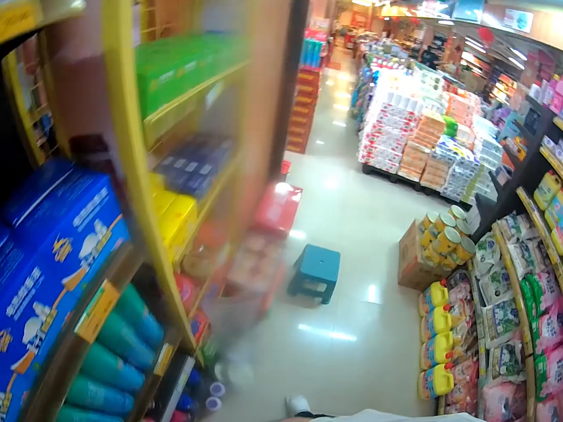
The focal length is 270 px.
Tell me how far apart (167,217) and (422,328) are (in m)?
1.761

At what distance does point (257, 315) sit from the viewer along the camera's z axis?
3.991 ft

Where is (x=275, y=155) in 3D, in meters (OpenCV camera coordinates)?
(-0.026, -0.279, 1.314)

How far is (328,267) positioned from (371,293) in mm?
508

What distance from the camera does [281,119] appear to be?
4.070 feet

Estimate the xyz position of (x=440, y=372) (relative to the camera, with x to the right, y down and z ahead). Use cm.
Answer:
(94.3, 92.0, 112.7)

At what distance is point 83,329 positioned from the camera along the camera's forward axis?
0.244 m

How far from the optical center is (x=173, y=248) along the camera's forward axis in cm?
48.9

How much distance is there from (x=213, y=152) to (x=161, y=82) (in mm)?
426

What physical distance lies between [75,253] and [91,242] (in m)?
0.029

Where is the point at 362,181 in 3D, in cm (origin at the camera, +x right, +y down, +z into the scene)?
(78.0, -27.8, 248.7)

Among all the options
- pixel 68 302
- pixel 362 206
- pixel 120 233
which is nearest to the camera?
pixel 68 302

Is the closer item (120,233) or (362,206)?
(120,233)

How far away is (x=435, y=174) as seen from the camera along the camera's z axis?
2.640m

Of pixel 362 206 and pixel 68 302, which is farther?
pixel 362 206

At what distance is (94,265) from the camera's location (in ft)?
0.899

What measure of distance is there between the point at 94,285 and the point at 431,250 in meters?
1.866

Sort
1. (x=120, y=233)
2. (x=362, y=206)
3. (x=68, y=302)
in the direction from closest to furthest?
(x=68, y=302) < (x=120, y=233) < (x=362, y=206)

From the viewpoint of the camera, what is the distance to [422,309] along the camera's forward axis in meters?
1.618

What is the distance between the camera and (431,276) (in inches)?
67.89

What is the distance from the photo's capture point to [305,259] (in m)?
1.491

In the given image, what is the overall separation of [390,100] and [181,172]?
2289 millimetres
